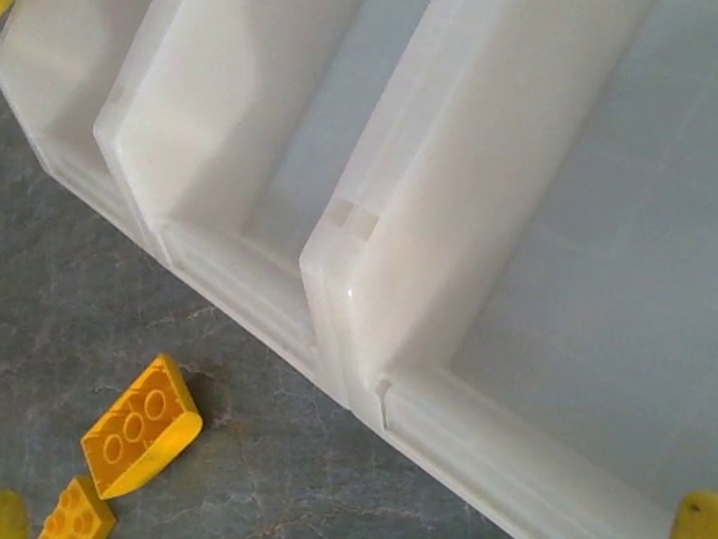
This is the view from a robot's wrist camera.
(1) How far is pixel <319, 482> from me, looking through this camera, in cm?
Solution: 24.6 cm
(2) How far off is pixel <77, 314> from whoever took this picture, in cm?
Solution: 35.4 cm
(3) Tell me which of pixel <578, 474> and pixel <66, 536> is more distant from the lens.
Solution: pixel <66, 536>
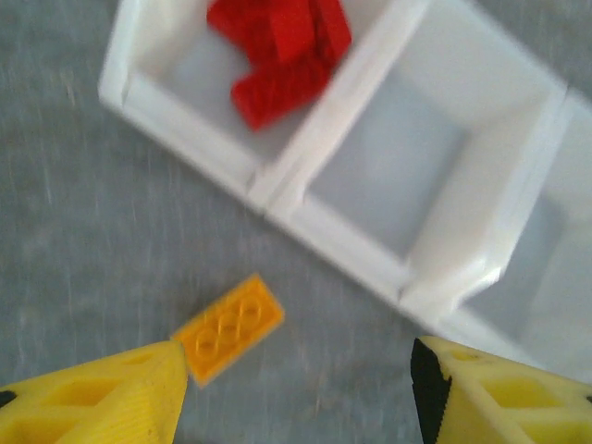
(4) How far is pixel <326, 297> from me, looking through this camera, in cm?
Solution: 26.1 cm
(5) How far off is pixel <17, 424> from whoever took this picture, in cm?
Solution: 5.9 cm
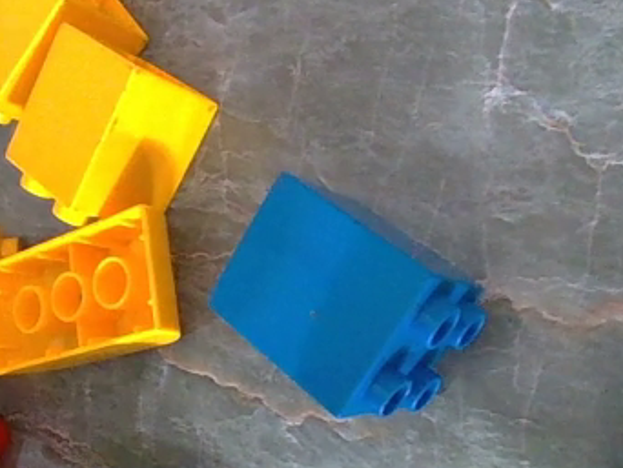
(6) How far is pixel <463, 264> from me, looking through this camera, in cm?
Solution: 15.3 cm
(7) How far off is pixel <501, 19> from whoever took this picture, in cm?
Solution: 15.6 cm
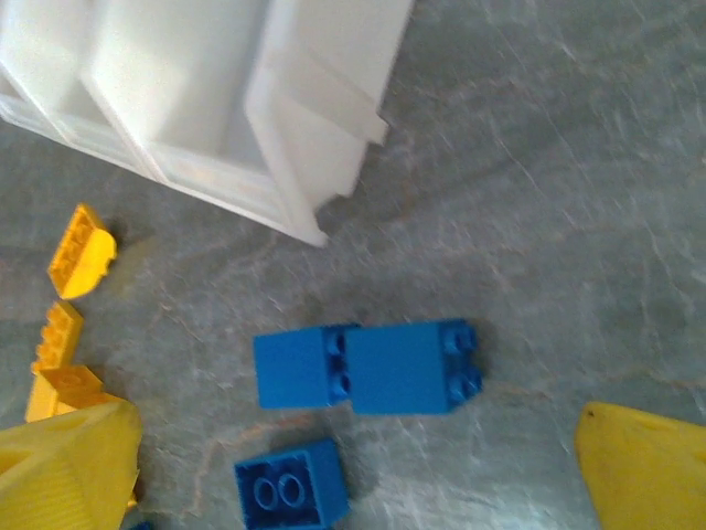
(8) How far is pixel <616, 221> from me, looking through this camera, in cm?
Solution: 15.0 cm
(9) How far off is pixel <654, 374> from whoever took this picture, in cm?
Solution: 14.1 cm
